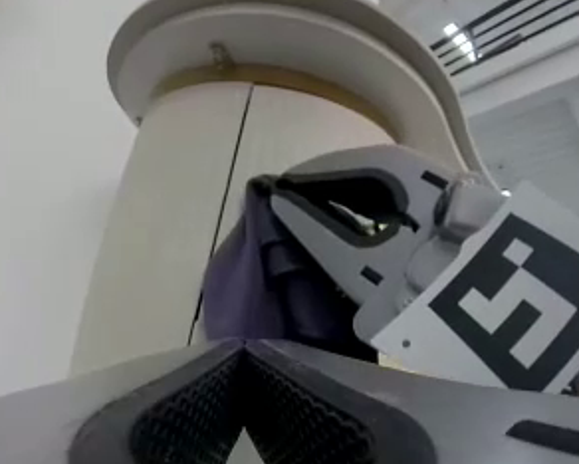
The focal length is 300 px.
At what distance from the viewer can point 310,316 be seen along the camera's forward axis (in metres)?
0.194

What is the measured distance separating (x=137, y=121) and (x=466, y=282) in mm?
494

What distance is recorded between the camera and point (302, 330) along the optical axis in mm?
191

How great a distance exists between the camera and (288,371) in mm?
91

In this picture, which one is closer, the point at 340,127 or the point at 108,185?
the point at 340,127

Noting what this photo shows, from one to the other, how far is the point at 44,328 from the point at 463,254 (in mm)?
767

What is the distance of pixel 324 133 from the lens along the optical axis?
273 millimetres

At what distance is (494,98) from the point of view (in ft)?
8.162

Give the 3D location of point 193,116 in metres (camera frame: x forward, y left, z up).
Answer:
(0.274, 0.094, 0.116)

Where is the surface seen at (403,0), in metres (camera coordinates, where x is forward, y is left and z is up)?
(3.156, -1.578, 2.876)

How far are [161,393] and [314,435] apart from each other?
4.3cm

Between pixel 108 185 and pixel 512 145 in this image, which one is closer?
pixel 108 185

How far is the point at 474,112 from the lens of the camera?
267.5 centimetres

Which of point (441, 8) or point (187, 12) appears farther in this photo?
point (441, 8)

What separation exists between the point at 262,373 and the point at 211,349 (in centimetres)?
1.9

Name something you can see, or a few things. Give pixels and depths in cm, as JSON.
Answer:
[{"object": "cloth", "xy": [246, 286], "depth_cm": 20.5}]

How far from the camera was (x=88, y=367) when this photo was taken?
0.253 metres

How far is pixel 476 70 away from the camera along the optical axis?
2.698 m
